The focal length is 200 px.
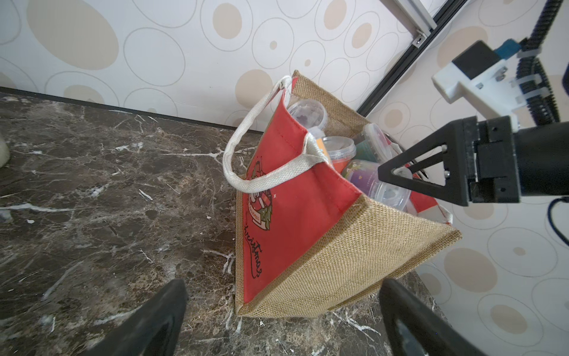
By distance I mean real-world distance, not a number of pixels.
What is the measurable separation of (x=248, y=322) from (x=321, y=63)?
1.908ft

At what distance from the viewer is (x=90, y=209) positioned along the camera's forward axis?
274 millimetres

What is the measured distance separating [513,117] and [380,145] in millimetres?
143

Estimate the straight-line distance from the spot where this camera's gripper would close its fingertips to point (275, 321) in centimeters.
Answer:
26.2

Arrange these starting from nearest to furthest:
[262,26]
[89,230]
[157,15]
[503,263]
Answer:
[89,230], [157,15], [262,26], [503,263]

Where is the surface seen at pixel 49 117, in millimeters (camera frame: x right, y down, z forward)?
(-376, -92, 319)

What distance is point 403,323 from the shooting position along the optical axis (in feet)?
0.26

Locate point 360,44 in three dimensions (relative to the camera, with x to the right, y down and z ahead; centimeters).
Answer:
(21.6, -34.6, 55.1)

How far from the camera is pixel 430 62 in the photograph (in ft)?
1.97

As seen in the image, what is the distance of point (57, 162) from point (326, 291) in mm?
414

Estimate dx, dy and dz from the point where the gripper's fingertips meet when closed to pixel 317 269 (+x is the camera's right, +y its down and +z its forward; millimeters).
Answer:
(38, 41, 117)

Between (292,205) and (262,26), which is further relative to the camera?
(262,26)

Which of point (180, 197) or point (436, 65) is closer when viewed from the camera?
point (180, 197)

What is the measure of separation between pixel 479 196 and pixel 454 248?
0.49 meters

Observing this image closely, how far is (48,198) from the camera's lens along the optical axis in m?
0.26

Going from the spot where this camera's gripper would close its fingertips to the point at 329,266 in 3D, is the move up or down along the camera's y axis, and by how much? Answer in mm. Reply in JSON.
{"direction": "down", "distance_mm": 38}

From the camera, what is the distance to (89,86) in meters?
0.38

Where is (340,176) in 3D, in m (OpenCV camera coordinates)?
(0.048, -0.001, 0.165)

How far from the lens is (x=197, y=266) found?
297 millimetres

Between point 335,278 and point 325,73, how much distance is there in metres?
0.53

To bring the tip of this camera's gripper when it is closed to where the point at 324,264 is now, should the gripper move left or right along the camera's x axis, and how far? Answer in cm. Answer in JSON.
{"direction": "right", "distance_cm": 4.3}

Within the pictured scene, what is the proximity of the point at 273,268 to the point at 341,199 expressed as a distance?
0.13 meters

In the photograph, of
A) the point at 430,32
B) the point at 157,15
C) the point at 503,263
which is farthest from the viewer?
the point at 430,32

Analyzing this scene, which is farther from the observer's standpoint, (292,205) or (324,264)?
(292,205)

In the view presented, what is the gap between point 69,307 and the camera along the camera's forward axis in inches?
8.35

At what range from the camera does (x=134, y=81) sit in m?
0.41

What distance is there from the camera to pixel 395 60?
0.65 m
